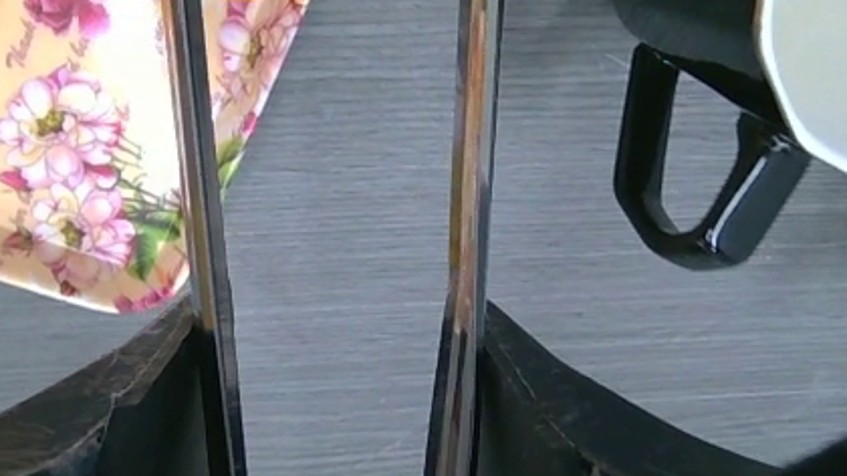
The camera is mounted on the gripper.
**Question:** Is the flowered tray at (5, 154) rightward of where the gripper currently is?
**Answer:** No.

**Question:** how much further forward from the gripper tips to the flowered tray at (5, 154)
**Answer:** About 87 mm.

